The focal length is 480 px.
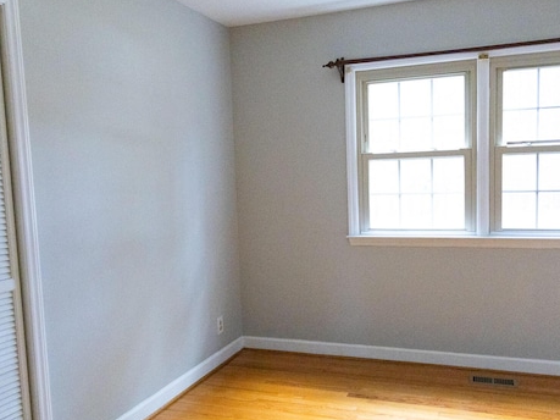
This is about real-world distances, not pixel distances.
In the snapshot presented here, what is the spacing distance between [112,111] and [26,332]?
1167mm

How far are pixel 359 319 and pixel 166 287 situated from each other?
1419 mm

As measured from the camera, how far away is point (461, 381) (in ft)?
9.94

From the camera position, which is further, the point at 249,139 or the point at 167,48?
the point at 249,139

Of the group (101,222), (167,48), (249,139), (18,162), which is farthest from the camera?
(249,139)

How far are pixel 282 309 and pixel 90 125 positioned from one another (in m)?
2.00

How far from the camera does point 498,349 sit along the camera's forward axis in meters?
3.17

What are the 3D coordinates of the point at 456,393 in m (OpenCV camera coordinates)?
(1.07, 1.11, 2.87)

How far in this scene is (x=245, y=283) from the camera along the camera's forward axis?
384 cm

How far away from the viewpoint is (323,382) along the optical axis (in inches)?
123

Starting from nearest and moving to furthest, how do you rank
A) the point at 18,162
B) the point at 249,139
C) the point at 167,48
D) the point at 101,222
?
the point at 18,162 < the point at 101,222 < the point at 167,48 < the point at 249,139

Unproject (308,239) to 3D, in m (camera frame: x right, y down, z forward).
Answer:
(0.21, 0.23, 3.62)

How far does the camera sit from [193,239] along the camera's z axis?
3.29 meters

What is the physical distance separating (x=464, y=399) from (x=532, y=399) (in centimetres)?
39

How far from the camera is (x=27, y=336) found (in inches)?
82.8

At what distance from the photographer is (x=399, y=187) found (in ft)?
11.2

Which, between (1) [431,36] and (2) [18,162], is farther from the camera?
(1) [431,36]

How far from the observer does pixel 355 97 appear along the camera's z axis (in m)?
3.43

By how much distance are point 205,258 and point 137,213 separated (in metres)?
0.79

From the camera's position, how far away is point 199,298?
10.9ft

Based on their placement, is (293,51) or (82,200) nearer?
(82,200)

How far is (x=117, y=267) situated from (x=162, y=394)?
0.87 m

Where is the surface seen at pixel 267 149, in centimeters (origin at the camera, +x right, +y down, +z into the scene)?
(-9, -45, 369)
